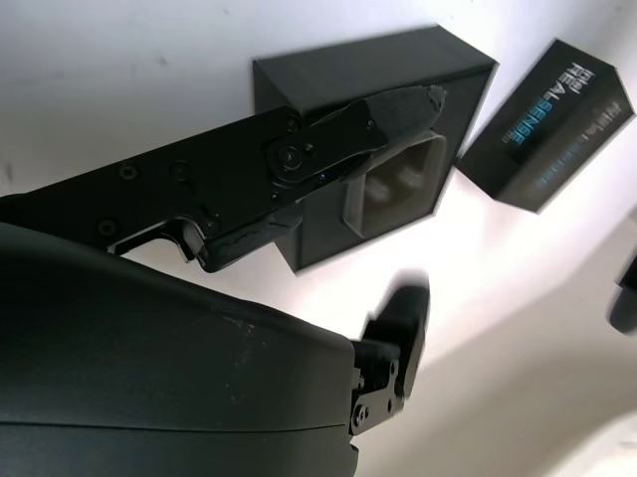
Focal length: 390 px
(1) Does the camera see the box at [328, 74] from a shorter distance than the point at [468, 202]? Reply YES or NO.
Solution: YES
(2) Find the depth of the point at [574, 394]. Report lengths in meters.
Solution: approx. 0.759 m
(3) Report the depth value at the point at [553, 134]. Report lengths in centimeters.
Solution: approx. 23.4 cm
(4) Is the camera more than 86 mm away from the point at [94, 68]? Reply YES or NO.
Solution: YES
